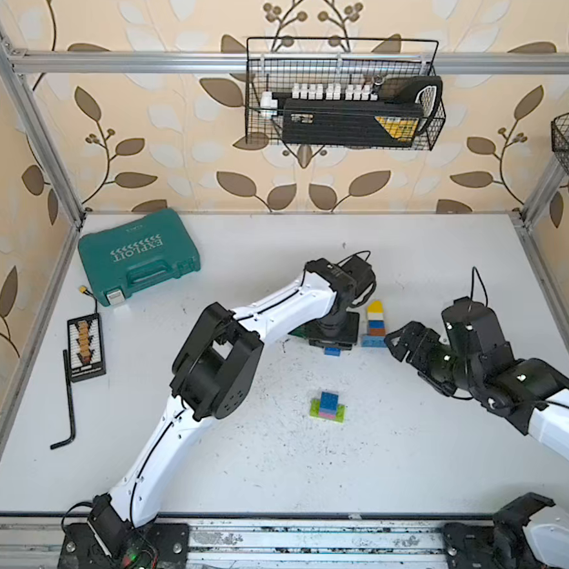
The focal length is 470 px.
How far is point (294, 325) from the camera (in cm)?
68.3
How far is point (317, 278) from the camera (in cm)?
73.0
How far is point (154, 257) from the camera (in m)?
1.077
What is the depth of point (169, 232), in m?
1.132
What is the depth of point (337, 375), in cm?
94.8
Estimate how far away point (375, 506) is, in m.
0.800
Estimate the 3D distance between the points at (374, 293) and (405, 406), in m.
0.239
